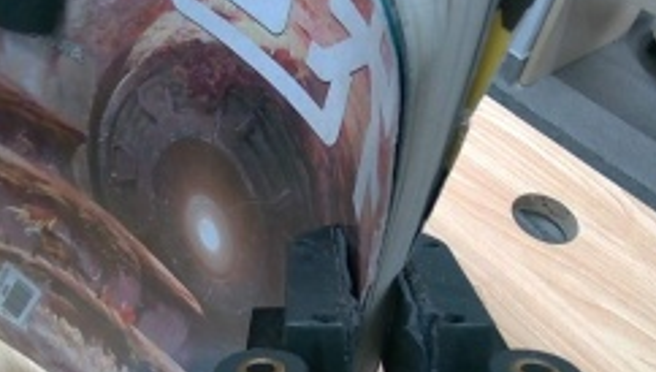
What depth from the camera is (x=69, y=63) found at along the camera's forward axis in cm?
16.1

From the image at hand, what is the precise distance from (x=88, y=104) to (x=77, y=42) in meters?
0.018

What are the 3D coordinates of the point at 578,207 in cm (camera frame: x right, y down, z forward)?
(18.7, 1.7, 44.6)

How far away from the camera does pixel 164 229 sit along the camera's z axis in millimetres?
168

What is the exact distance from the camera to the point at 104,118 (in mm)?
163

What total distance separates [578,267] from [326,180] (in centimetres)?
34.6

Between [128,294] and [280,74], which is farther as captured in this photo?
[128,294]

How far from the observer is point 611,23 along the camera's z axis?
1907 millimetres

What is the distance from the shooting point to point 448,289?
8.7 centimetres

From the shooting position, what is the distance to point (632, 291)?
0.392 meters

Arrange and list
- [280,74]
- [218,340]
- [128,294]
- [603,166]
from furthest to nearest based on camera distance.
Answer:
[603,166], [128,294], [218,340], [280,74]

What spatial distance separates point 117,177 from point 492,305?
0.872 feet

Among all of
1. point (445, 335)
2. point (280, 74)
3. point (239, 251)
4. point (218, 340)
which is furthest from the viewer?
point (218, 340)

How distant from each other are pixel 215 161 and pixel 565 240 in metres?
0.345

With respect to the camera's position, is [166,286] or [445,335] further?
[166,286]

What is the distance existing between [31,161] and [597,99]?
5.824ft

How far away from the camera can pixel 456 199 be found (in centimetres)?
43.1

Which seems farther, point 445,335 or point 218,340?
point 218,340

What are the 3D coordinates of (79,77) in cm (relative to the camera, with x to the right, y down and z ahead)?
(-6.8, -2.9, 16.1)

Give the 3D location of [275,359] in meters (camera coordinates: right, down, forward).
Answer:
(-0.006, 0.021, 0.069)

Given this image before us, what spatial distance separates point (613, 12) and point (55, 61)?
2013 millimetres

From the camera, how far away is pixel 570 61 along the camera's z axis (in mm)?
1849

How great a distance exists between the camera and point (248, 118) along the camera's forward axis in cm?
12.0
